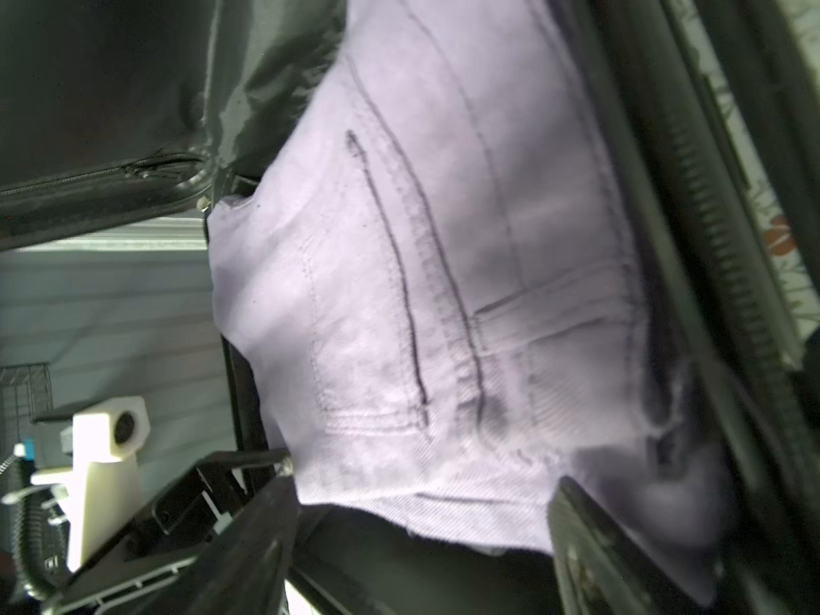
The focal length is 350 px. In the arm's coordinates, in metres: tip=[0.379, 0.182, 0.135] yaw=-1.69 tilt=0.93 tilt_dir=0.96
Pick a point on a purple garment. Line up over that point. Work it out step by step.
Purple garment: pixel (432, 306)
Where the gripper would land: (485, 459)
Error right in the image: about -0.026 m
Error up in the image: about 0.045 m
Image right, in the arm's axes = (cos(yaw), sin(yaw)) = (cos(-1.69), sin(-1.69)) = (-0.119, -0.993)
Image up, in the arm's axes = (-sin(yaw), cos(yaw)) = (0.993, -0.119)
Move = error right * image right + error up * image up = -0.026 * (-0.119, -0.993) + 0.045 * (0.993, -0.119) = (0.048, 0.020) m
Goal = tip + move = (0.379, 0.182) + (0.048, 0.020) = (0.427, 0.202) m
Length of the move = sqrt(0.048^2 + 0.020^2) = 0.052 m
Lined up to begin with (within 0.02 m)? 0.052 >= 0.02, so no
